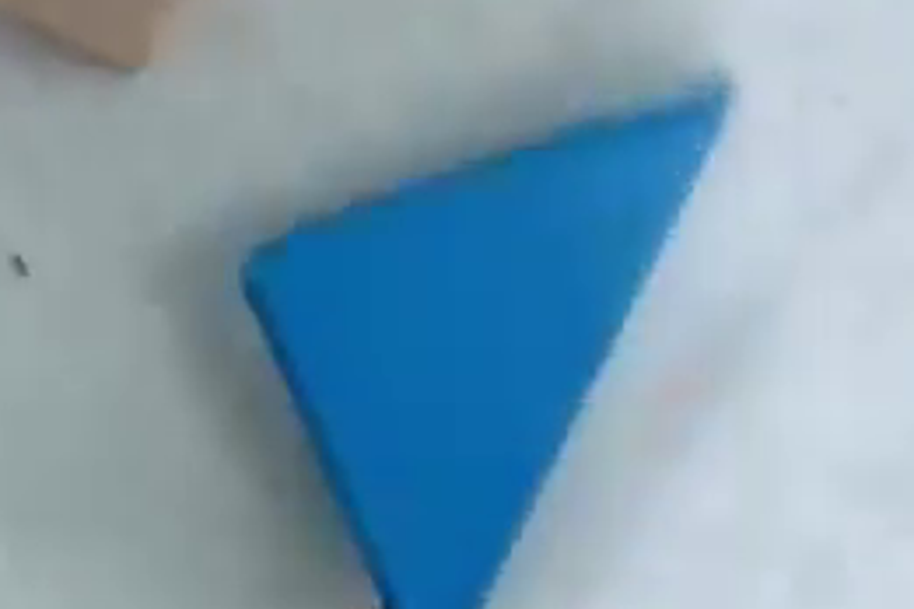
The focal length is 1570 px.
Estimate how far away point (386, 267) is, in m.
0.108
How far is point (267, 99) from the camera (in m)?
0.110
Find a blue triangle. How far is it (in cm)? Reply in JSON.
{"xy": [478, 320], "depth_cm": 11.0}
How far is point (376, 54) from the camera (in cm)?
10.8
